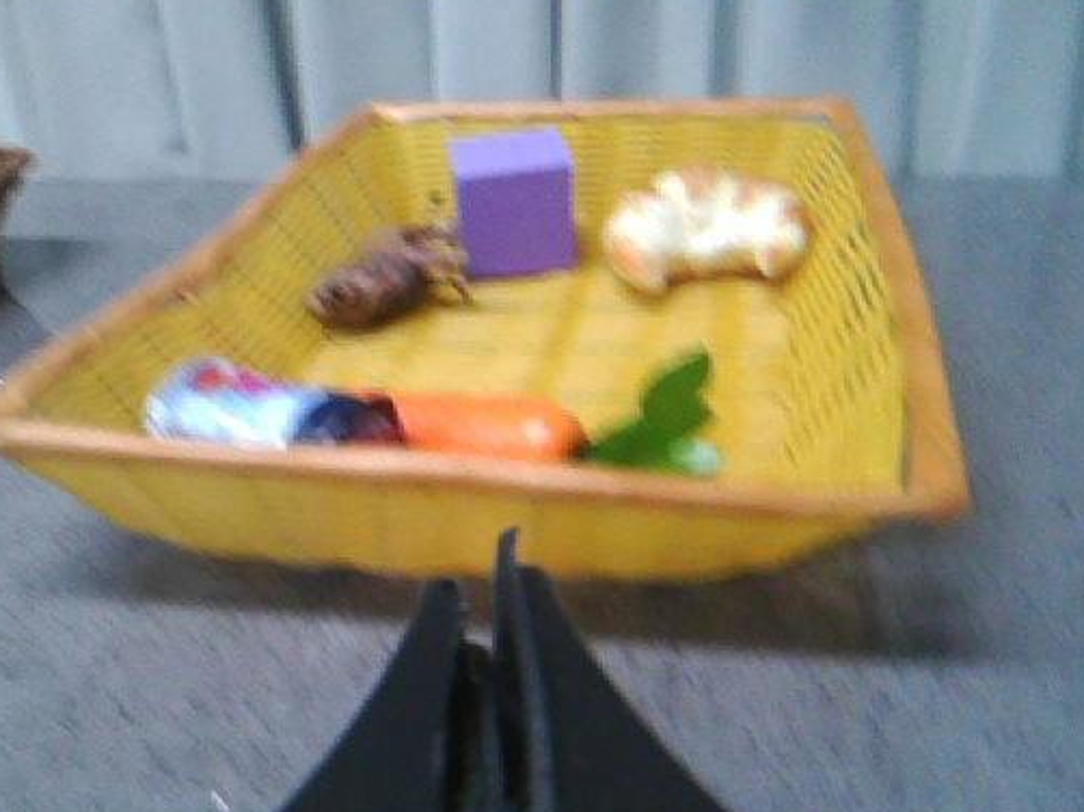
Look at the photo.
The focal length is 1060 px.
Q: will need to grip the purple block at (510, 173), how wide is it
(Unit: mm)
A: approximately 56 mm
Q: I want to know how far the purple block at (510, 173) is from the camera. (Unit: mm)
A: approximately 522 mm
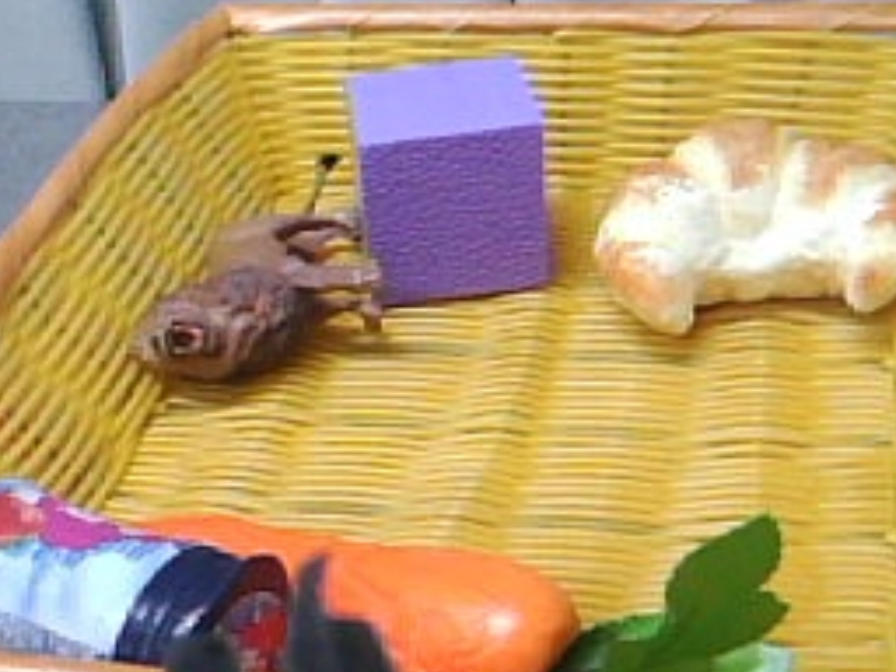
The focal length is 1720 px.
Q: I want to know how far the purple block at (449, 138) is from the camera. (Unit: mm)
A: approximately 540 mm
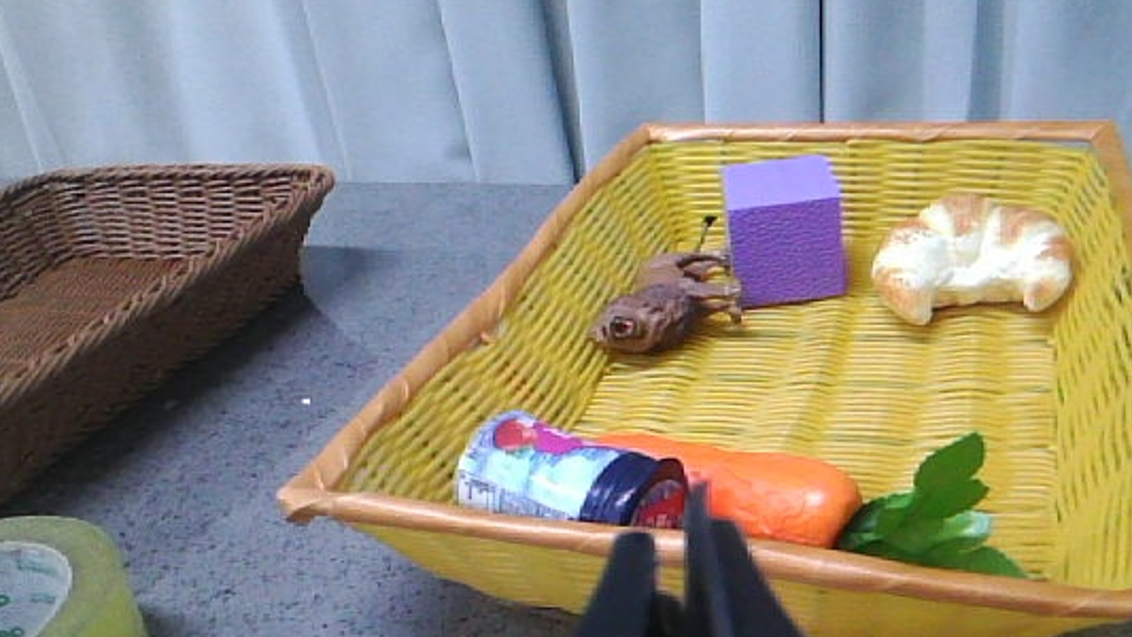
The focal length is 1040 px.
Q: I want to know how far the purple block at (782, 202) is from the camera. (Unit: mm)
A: approximately 540 mm
